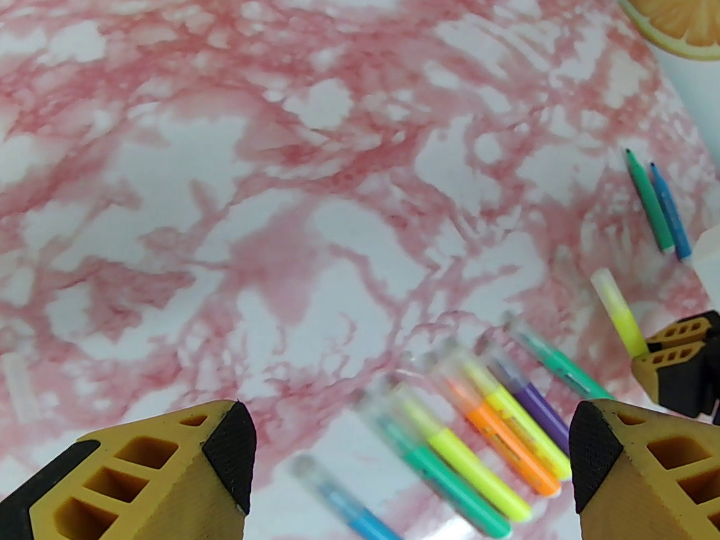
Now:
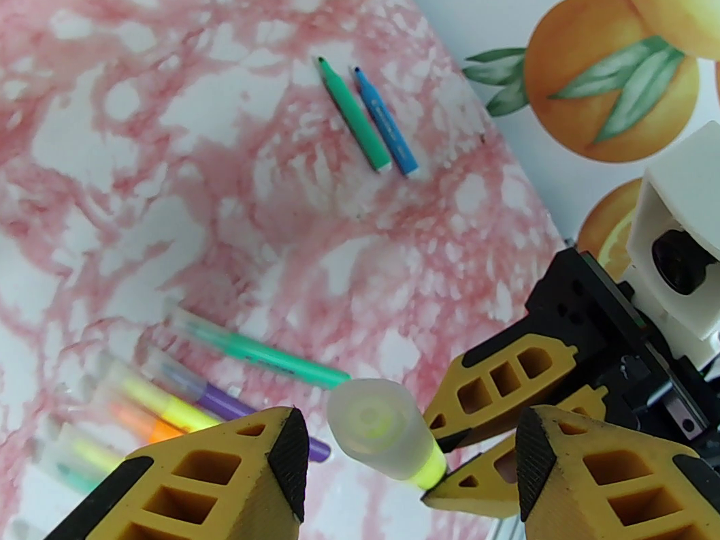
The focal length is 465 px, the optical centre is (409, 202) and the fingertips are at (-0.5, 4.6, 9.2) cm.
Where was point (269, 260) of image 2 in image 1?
[585, 301]
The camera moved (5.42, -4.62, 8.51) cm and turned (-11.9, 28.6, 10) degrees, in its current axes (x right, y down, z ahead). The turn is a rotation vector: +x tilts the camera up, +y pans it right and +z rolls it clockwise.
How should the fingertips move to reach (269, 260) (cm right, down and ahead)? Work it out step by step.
In image 1: (585, 301)
Lens distortion: too large to triangulate
Estimated depth ≈ 29.8 cm
Right of the camera ≈ -9.4 cm
Down from the camera ≈ 3.9 cm
Offset = (right, down, depth) - fingertips = (-9.4, 3.9, 29.8) - (-0.5, 4.6, 9.2) = (-8.9, -0.7, 20.6) cm
Between the fingers? no
